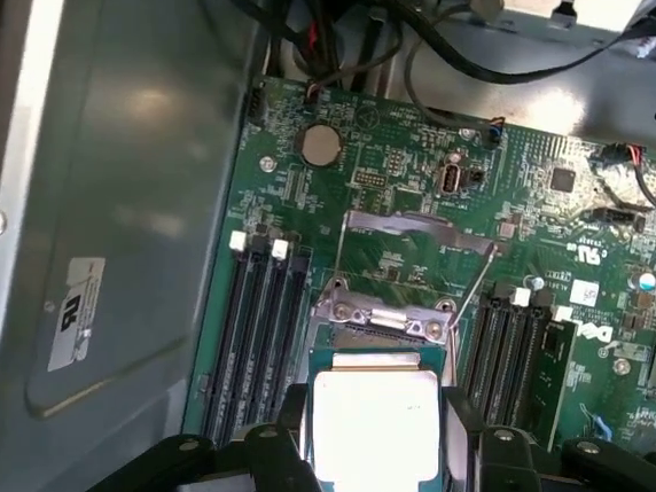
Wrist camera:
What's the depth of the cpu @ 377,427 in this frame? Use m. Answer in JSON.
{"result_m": 0.132}
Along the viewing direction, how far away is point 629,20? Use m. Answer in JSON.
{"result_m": 0.142}
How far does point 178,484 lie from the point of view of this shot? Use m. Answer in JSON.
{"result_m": 0.089}
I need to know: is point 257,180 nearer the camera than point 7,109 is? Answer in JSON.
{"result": false}
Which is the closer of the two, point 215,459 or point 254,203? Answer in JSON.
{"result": "point 215,459"}
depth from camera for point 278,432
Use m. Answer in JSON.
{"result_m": 0.103}
